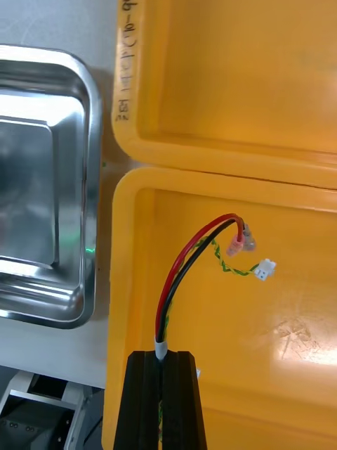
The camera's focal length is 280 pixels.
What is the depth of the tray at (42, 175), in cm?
25.7
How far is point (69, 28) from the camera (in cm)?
22.8
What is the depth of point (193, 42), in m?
0.217
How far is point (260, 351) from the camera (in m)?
0.297
